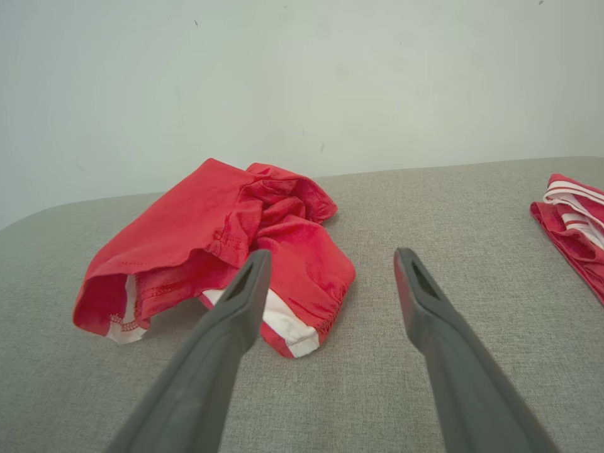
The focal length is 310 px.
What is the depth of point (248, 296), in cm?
8.6
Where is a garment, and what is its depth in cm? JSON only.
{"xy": [216, 245], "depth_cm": 20.3}
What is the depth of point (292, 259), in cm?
21.8
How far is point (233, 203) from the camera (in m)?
0.251
